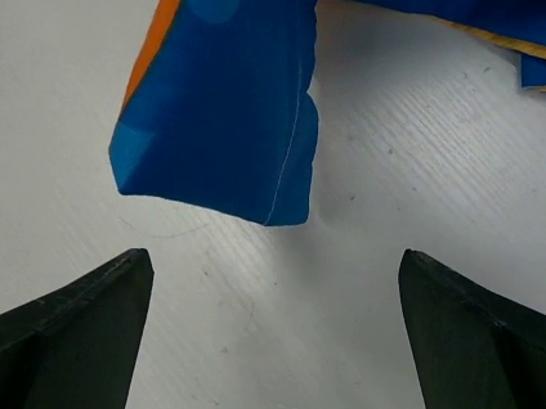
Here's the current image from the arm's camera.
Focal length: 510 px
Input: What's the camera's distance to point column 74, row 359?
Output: approximately 96 millimetres
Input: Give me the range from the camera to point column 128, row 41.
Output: approximately 235 millimetres
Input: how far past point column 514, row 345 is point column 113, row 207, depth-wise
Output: approximately 161 millimetres
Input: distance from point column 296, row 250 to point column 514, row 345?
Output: approximately 143 millimetres
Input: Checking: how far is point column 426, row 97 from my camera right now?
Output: approximately 203 millimetres
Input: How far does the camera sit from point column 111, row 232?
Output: approximately 240 millimetres
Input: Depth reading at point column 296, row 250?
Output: approximately 218 millimetres
